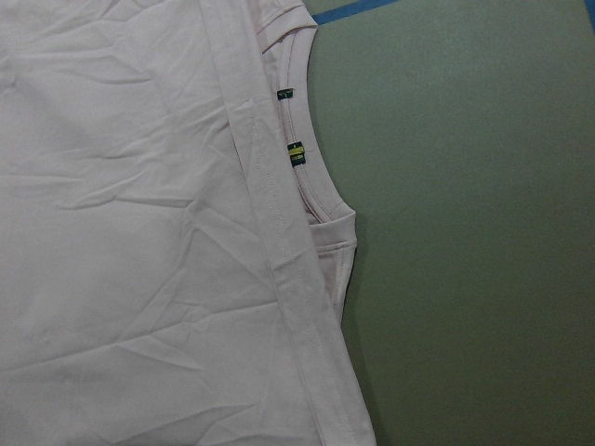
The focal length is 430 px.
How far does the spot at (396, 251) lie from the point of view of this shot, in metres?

0.300 m

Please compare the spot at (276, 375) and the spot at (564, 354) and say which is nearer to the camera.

the spot at (564, 354)

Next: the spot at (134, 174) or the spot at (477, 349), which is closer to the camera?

the spot at (477, 349)

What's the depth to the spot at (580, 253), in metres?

0.271 m

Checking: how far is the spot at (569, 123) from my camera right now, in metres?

0.282 m

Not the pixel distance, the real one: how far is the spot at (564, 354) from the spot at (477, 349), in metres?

0.051 m

